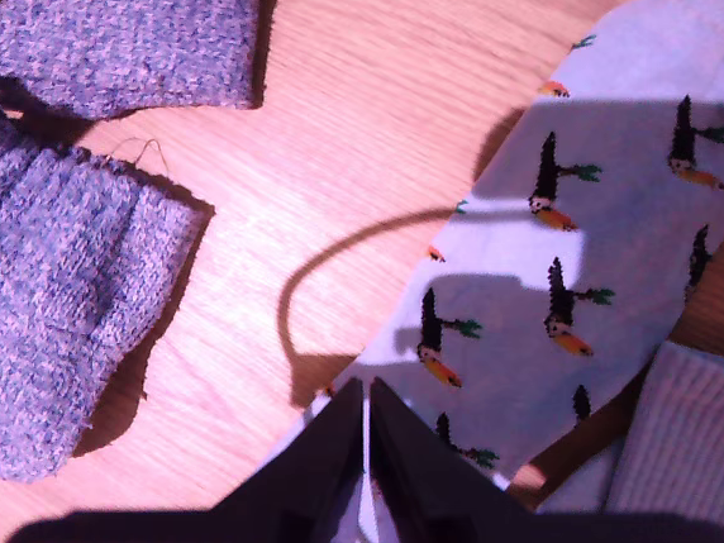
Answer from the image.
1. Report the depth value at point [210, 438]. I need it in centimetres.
20.6cm.
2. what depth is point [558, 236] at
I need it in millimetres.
183mm.
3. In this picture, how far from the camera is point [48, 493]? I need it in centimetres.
21.2cm.
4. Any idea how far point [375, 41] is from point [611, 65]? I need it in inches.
2.9in.
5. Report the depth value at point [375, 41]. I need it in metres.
0.193m.
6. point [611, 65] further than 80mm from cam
Yes.
